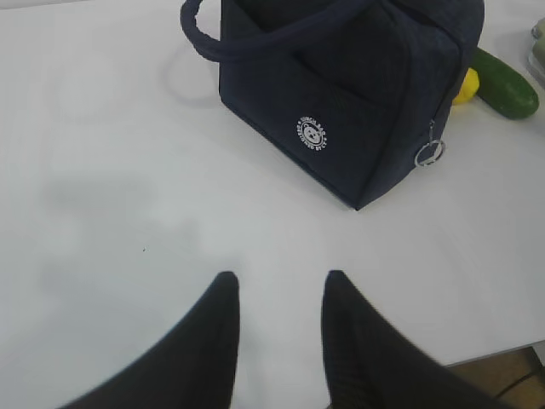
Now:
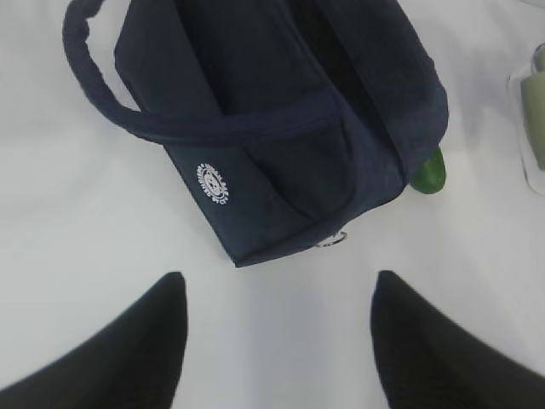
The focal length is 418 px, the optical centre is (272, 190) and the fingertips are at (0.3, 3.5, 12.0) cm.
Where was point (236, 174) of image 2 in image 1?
[323, 105]
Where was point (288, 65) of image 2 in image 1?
out of view
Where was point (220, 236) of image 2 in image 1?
[330, 185]
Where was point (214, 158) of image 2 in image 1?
[304, 105]
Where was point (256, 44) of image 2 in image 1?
out of view
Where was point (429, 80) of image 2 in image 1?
out of view
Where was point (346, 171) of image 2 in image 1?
[397, 34]
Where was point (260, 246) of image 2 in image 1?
[367, 175]
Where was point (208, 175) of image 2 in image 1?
[306, 127]
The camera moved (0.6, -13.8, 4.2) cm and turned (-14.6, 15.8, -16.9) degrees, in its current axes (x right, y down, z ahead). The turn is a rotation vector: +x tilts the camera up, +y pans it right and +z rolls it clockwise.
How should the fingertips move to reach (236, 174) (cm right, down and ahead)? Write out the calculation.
Match in image 1: (323, 105)
Lens distortion: small
Corrected for the turn = (323, 105) rotated by (14.6, -15.8, 16.9) degrees = (249, -10)
Shift in y = -10 - 174 = -184 px
Pixels from centre = -10 - 190 = -200 px
Depth = (focal length * move down - pixels from centre * move ahead) / shift = (418 * (-13.8) - (-200) * 4.2) / (-184) = (-5768.4 - (-840)) / (-184) = -4928.4 / (-184) = 26.8 cm
Right of the camera = (x - centre x) * depth / focal length = (236 - 272) * 26.8 / 418 = -2.3 cm
Down from the camera = (y - centre y) * depth / focal length = (174 - 190) * 26.8 / 418 = -1.0 cm
From the fingertips = (right, down, depth) - fingertips = (-2.3, -1.0, 26.8) - (0.3, 3.5, 12.0) = (-2.6, -4.5, 14.8) cm
Between the fingers? no
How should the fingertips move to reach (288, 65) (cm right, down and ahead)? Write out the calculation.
Match in image 1: out of view, so can't triangulate
Estimated depth ≈ 20.8 cm
Right of the camera = (x - centre x) * depth / focal length = (288 - 272) * 20.8 / 418 = 0.8 cm
Down from the camera = (y - centre y) * depth / focal length = (65 - 190) * 20.8 / 418 = -6.2 cm
From the fingertips = (right, down, depth) - fingertips = (0.8, -6.2, 20.8) - (0.3, 3.5, 12.0) = (0.5, -9.7, 8.8) cm
Between the fingers? no
